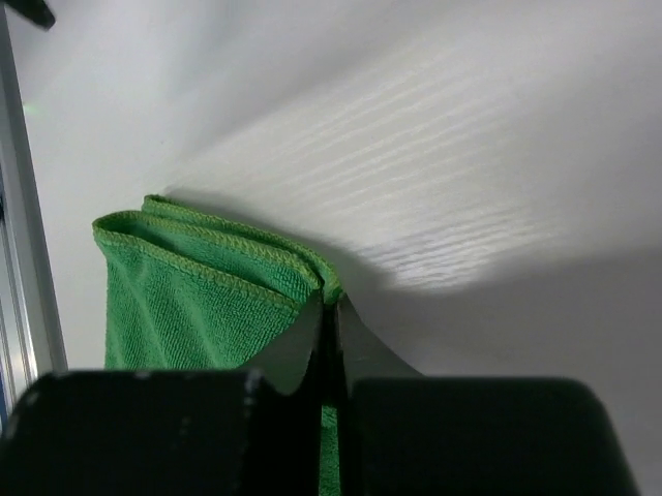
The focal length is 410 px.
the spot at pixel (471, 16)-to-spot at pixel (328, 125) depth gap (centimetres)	3.0
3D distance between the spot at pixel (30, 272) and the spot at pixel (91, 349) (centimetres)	9.9
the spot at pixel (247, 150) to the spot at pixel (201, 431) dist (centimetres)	16.0
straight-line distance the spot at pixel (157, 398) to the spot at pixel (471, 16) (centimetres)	13.9
